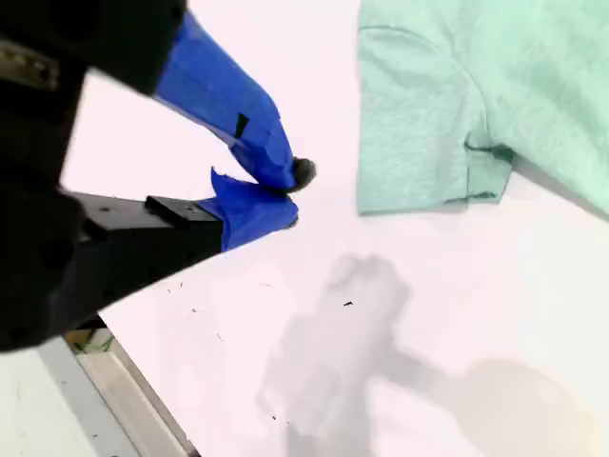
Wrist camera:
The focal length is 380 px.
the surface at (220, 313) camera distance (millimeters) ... 245
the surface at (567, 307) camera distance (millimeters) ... 134
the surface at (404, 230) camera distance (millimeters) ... 174
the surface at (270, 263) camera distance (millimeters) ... 222
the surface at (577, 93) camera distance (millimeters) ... 134
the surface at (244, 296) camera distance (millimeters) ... 234
